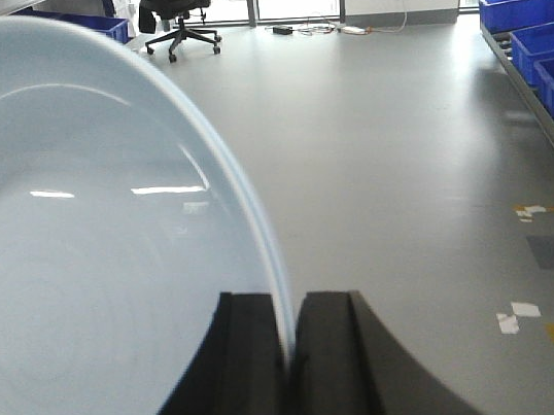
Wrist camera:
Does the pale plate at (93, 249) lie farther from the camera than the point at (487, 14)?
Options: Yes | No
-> No
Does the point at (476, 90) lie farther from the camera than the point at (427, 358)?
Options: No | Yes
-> Yes
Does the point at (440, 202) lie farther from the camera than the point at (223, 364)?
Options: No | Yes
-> Yes
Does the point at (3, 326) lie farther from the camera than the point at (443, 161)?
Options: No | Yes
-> No
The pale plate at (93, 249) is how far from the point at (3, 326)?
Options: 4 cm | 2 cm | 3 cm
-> 4 cm
